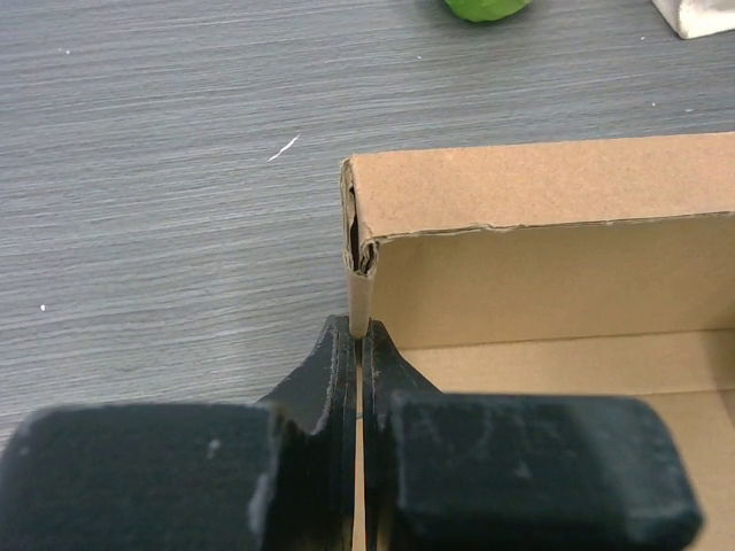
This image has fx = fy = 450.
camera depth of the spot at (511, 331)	0.21 meters
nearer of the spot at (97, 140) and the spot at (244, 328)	the spot at (244, 328)
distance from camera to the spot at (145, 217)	0.26 meters
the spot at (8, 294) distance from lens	0.24 meters
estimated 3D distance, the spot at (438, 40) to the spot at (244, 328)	0.23 meters
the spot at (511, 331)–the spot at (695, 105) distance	0.21 meters
